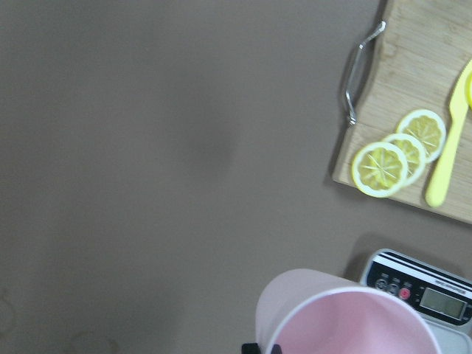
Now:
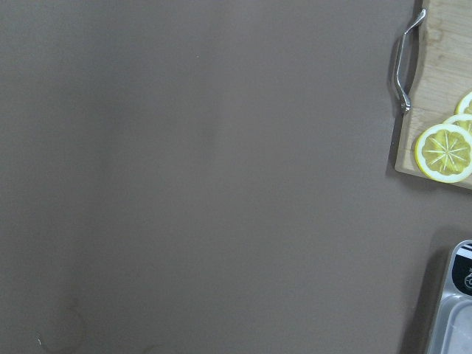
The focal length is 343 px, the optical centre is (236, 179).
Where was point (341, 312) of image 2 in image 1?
hidden
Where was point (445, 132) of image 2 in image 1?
[381, 150]
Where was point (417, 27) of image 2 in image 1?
[374, 40]
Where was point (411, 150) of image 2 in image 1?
[348, 163]
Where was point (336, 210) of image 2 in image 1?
[273, 213]
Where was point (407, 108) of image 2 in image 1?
[352, 121]
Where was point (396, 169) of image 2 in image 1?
[333, 179]
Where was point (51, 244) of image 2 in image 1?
out of view
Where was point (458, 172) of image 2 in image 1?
[387, 188]
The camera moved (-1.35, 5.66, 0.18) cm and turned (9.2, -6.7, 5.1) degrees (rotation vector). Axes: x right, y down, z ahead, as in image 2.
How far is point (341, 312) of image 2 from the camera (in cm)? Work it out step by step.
In image 1: hidden, so can't triangulate
Depth ≈ 33.4 cm
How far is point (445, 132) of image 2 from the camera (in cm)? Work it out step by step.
In image 1: (381, 150)
Lens distortion: small
With the camera's turn undone = (381, 150) rotated by (-9.2, 6.7, -5.1) degrees = (429, 190)
Parallax in y = 190 - 132 = 58 px
Pixels from centre = 190 - 179 = 11 px
Depth = (focal length * move down - pixels from centre * move ahead) / parallax = (343 * 5.66 - 11 * 0.18) / 58 = (1941.38 - 1.98) / 58 = 1939.4 / 58 = 33.4 cm
